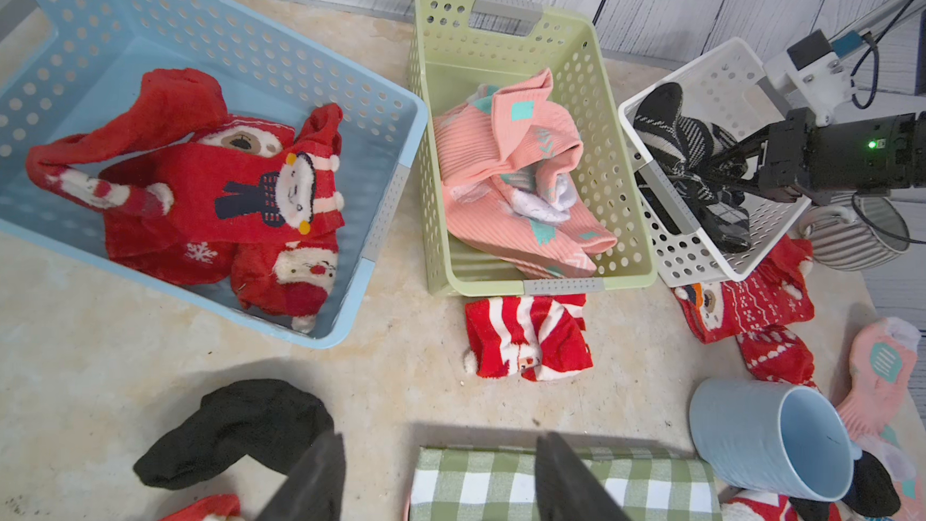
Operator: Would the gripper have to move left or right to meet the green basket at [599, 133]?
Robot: right
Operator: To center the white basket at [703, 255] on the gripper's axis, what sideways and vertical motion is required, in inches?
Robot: 11.1 to the right, 3.6 down
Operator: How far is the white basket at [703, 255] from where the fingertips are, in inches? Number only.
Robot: 15.6
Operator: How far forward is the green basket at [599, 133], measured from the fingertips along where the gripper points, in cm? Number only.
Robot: 33.4
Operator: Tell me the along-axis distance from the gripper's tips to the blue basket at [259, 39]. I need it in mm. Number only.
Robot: 281
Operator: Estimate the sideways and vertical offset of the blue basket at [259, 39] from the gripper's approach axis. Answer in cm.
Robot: 14.5 to the left, 9.3 up
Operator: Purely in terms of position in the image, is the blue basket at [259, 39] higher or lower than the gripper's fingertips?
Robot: higher
